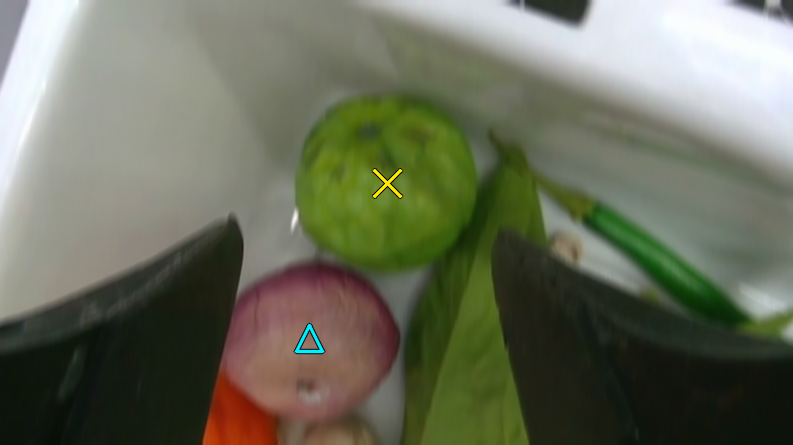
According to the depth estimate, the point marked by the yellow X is 181 mm from the camera.
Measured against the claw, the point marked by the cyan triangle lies left.
